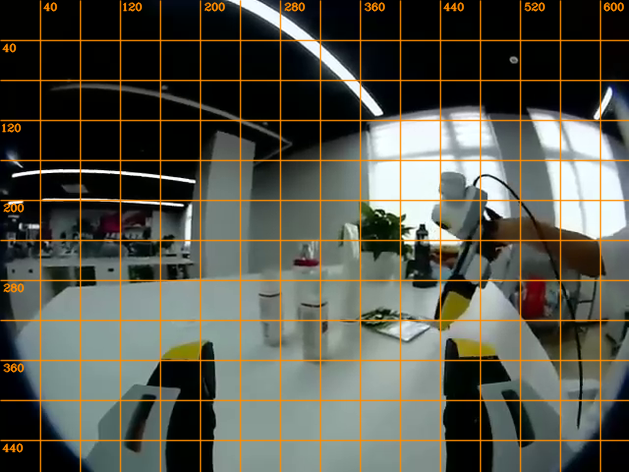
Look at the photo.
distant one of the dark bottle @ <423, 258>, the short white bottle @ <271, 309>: The dark bottle
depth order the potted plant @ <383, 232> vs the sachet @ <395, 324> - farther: The potted plant
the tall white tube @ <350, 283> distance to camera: 0.33 meters
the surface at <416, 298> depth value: 0.57 meters
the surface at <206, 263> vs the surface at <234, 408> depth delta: 2.21 meters
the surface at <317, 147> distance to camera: 2.92 meters
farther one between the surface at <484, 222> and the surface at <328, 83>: The surface at <328, 83>
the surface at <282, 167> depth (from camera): 3.36 meters
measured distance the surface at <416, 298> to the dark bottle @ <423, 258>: 0.29 meters
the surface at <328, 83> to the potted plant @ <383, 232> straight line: 2.16 meters
